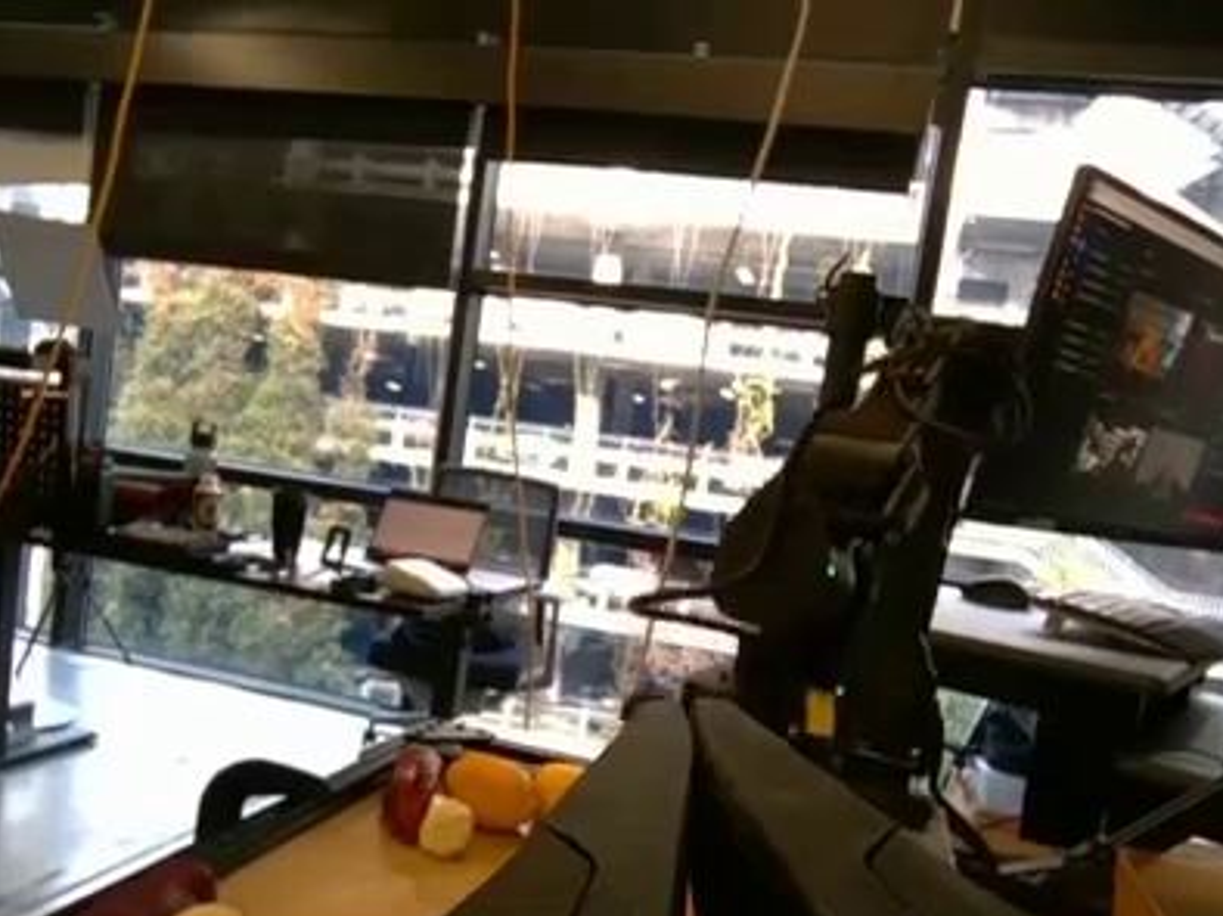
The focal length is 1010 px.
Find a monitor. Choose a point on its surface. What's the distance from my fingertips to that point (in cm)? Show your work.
Where the fingertips would meet: at (692, 745), depth ≈ 11.0 cm
Monitor: at (1171, 321), depth ≈ 108.4 cm
Ahead = object depth - fingertip depth = 108.4 - 11.0 = 97.4 cm
Right of the fingertips ≈ 61.2 cm
Down from the fingertips ≈ -28.8 cm
Distance = √(ahead² + right² + down²) = √(97.4² + 61.2² + (-28.8)²) = 118.6 cm
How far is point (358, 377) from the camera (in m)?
3.46
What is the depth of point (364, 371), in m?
3.46
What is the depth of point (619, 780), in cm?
8.3
